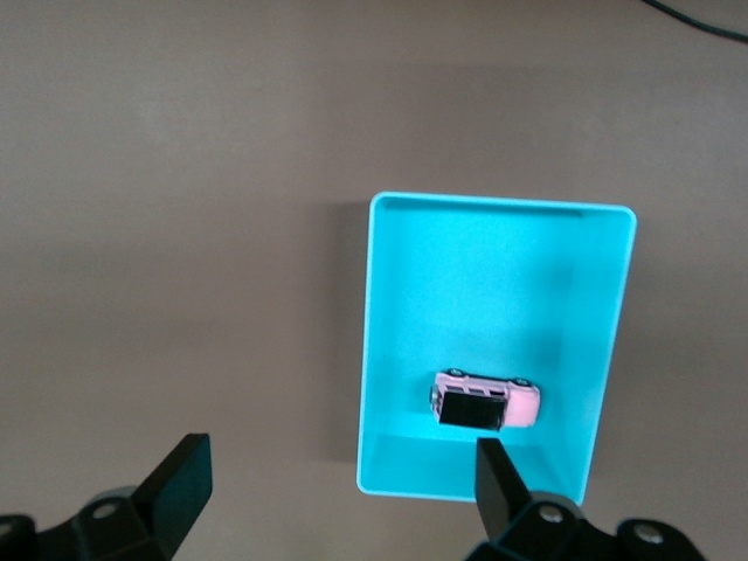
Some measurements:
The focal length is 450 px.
Prompt: Checking: how far is the pink jeep toy seen at (487, 401) from my camera right now?
Response: 506 mm.

Prompt: is the pink jeep toy seen at (487, 401) left of the jaws
Yes or no?
Response: No.

Prompt: Forward distance along the approach axis, fingertips to the turquoise bin seen at (491, 281)?
Response: 366 mm.

Prompt: In the picture from the camera on the wrist, what's the up/down difference between the turquoise bin seen at (491, 281) and the gripper's direction line?
Response: Up by 19 mm.

